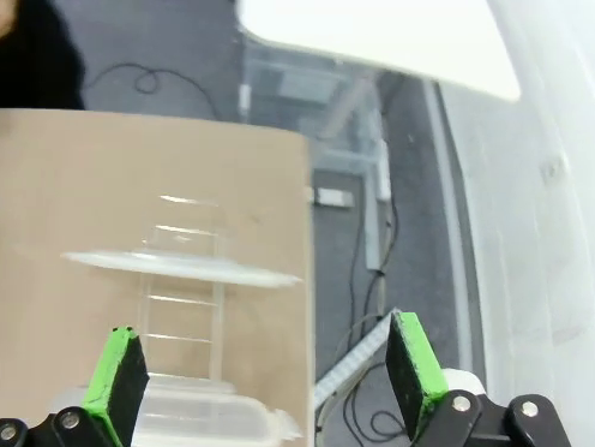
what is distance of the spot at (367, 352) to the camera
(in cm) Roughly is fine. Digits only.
158
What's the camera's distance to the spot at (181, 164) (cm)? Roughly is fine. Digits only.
60
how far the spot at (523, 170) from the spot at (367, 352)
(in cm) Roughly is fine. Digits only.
89
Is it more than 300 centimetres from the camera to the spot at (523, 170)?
No
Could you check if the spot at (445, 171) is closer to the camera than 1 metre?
No
